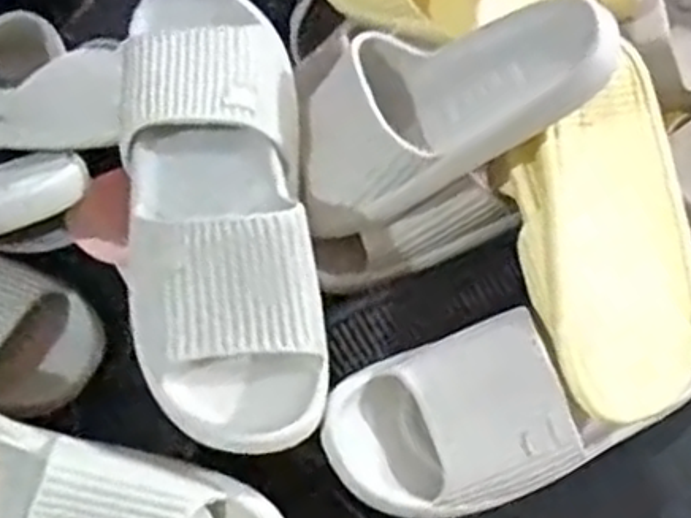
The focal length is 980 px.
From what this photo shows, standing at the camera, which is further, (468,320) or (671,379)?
(468,320)

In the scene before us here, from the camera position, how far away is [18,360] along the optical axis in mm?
711

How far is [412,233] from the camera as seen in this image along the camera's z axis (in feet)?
2.178

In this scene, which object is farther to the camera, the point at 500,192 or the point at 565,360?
the point at 500,192

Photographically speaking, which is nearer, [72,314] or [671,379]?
[671,379]

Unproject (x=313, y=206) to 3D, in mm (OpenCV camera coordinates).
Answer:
(-20, -34, 657)

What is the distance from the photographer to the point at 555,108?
1.918 ft

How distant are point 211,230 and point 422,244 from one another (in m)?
0.162

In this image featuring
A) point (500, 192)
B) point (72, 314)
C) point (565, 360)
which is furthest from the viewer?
point (72, 314)

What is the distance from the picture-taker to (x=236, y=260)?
571 millimetres

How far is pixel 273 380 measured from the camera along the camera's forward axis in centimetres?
59.4

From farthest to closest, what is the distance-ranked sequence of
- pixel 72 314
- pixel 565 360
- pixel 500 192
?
pixel 72 314, pixel 500 192, pixel 565 360

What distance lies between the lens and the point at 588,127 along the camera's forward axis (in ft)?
2.010

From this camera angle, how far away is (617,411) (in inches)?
23.51

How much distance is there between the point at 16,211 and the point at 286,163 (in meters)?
0.170

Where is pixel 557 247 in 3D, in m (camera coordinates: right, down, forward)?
(0.134, -0.007, 0.607)

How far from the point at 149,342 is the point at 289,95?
0.628ft

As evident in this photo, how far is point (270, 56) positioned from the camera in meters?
0.667

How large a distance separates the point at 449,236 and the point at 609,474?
202 millimetres

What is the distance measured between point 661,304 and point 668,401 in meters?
0.063

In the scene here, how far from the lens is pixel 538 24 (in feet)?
1.910

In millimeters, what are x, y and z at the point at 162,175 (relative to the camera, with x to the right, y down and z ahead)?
(-114, -52, 634)

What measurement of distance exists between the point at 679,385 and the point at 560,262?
0.117m
